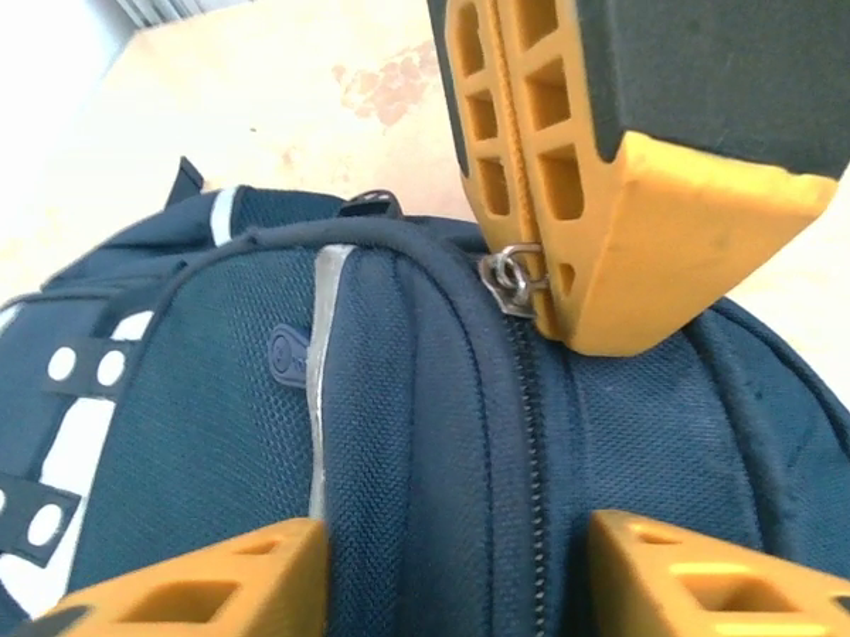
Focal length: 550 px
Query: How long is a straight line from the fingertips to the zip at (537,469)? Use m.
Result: About 0.020 meters.
